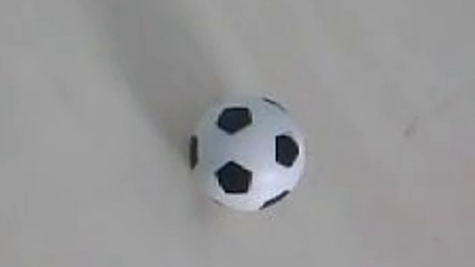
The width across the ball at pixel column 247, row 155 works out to 0.04 metres.
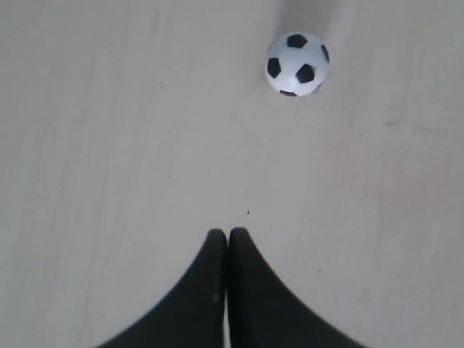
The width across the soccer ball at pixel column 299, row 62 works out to 0.03 metres.
